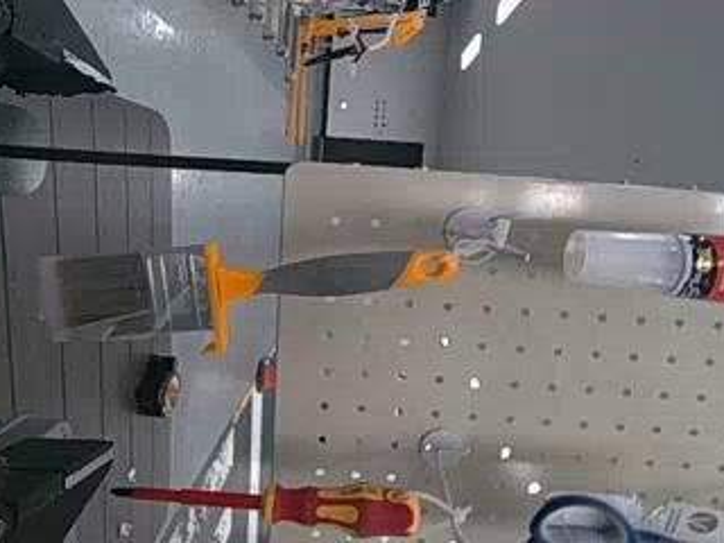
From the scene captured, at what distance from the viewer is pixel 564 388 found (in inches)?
14.94

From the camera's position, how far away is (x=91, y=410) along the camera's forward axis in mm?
619

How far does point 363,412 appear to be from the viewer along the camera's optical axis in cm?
38.3

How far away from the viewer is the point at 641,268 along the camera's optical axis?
267 mm

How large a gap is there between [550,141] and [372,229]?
10.893 feet

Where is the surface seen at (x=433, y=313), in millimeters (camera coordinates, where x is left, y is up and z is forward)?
(-53, -31, 368)

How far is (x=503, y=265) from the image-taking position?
0.362 meters

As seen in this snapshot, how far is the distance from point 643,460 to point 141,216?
68.4cm

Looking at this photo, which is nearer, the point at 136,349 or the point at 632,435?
the point at 632,435

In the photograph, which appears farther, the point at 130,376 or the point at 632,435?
the point at 130,376

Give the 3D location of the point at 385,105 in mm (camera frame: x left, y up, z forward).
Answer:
(-204, 1470, 4358)

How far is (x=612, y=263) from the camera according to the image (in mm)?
266

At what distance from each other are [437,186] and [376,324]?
11.1cm

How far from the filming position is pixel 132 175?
27.23 inches

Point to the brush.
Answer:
(125, 295)

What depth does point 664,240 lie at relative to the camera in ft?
0.879

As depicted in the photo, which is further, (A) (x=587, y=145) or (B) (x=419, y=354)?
(A) (x=587, y=145)

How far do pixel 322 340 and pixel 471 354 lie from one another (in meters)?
0.114
